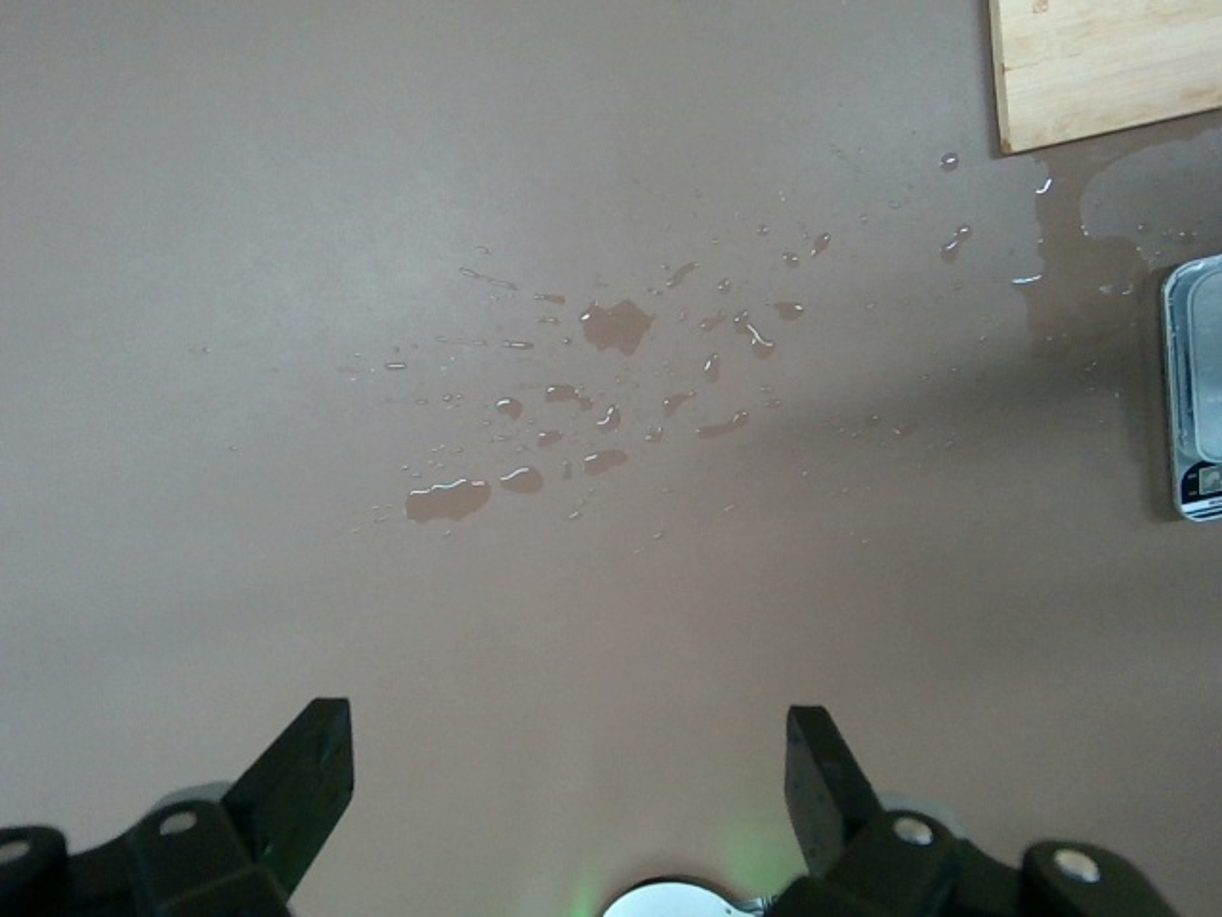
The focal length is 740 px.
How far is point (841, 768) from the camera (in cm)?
12.2
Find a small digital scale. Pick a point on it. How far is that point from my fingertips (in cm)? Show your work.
Where the fingertips would meet: at (570, 746), depth ~ 16.4 cm
Small digital scale: at (1194, 285), depth ~ 51.9 cm
Ahead = object depth - fingertip depth = 51.9 - 16.4 = 35.5 cm
Right of the fingertips ~ 41.9 cm
Down from the fingertips ~ -19.0 cm
Distance = sqrt(ahead**2 + right**2 + down**2) = sqrt(35.5**2 + 41.9**2 + (-19.0)**2) = 58.1 cm
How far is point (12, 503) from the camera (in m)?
0.621
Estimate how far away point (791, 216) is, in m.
0.549
